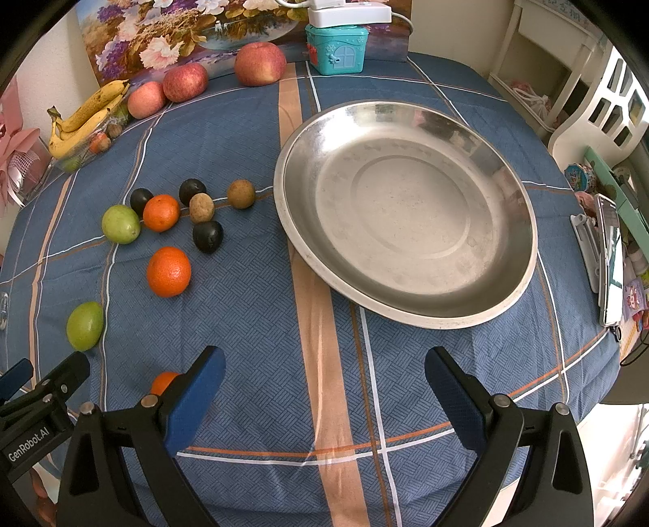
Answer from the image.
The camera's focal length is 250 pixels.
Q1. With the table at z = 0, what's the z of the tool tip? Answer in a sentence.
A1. I'd estimate 0.032 meters.

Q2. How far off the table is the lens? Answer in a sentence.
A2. The camera is at 0.167 meters.

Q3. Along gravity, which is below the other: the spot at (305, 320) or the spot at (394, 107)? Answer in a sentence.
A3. It's the spot at (305, 320).

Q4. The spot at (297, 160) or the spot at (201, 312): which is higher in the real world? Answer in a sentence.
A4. The spot at (297, 160) is higher.

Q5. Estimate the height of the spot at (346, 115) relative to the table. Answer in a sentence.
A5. It's 0.024 meters up.

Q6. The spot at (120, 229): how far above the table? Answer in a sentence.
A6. It's 0.023 meters up.

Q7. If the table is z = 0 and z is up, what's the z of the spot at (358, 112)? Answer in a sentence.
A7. Its height is 0.024 meters.

